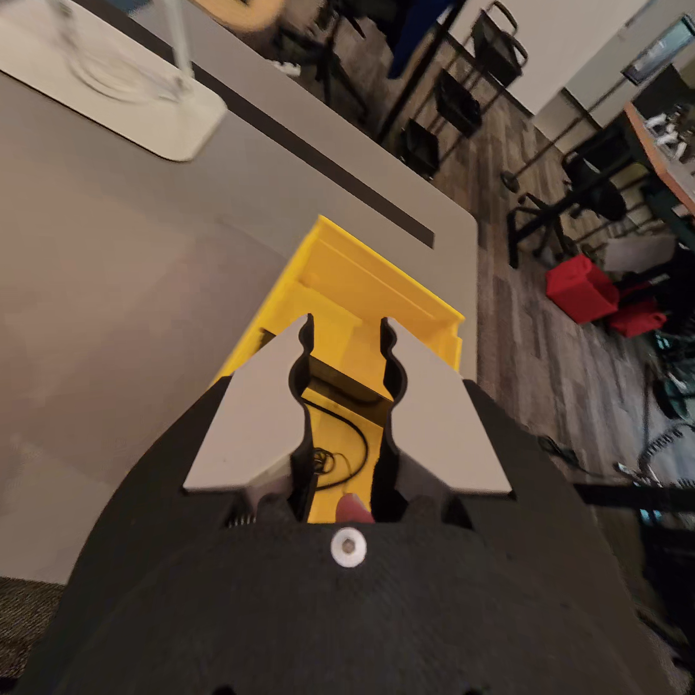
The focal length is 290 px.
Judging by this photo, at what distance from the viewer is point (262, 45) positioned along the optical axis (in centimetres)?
167.4

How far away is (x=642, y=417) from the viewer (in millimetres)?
2331

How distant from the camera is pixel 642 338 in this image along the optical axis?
2959 mm

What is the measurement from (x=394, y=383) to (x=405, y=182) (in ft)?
2.055

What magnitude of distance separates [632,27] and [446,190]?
17.088 feet

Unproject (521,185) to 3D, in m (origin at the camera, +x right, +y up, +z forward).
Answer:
(1.704, 1.594, 2.862)

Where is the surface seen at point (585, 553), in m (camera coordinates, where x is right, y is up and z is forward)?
(0.043, -0.037, 0.053)

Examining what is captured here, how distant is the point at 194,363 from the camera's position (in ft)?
0.982

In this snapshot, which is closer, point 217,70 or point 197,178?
point 197,178

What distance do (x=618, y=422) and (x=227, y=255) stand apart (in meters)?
2.831

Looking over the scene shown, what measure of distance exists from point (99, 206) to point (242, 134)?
0.241 m

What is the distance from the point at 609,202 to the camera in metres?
2.085

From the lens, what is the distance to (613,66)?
4.027 metres

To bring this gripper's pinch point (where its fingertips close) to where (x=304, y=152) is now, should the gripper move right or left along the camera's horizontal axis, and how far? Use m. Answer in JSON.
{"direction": "left", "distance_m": 0.073}

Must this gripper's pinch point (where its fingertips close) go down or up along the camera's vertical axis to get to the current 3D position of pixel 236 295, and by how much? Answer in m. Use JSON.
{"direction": "up", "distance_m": 0.047}

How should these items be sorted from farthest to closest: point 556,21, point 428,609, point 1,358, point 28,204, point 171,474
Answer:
point 556,21
point 28,204
point 1,358
point 171,474
point 428,609

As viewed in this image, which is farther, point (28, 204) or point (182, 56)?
point (182, 56)

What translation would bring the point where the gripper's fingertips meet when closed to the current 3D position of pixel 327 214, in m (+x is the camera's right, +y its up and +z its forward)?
(-0.033, 0.197, 0.312)

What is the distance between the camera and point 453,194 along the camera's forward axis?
2.137 metres

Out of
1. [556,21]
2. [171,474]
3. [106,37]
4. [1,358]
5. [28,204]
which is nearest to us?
[171,474]

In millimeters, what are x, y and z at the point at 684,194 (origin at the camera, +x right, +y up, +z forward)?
(1687, 764, 1460)

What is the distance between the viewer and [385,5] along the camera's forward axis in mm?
1279

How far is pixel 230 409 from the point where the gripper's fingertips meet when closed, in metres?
0.085

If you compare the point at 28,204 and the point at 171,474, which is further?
the point at 28,204

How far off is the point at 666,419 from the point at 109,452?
3801 mm

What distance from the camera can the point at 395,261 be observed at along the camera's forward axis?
19.84 inches

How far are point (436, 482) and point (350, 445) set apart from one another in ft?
0.963
